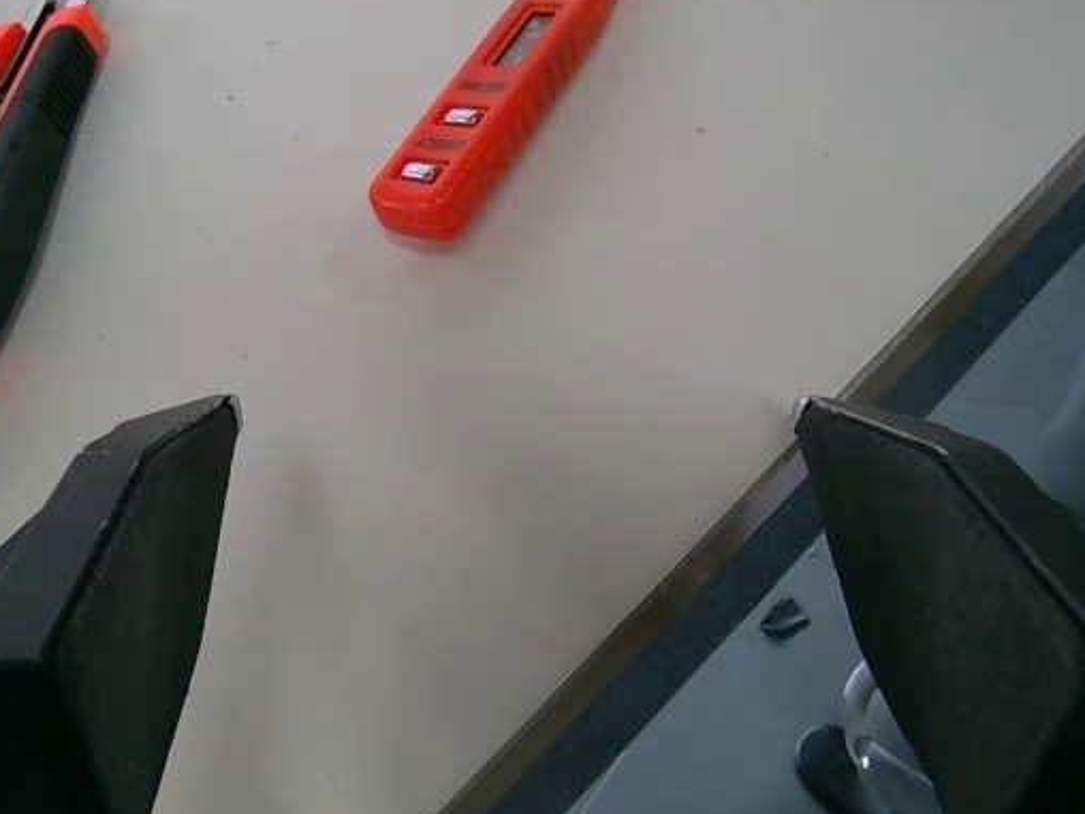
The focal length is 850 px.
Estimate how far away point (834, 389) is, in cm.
10.7
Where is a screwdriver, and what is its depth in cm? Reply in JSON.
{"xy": [464, 144], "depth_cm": 13.2}
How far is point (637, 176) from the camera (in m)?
0.132
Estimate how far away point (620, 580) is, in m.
0.101
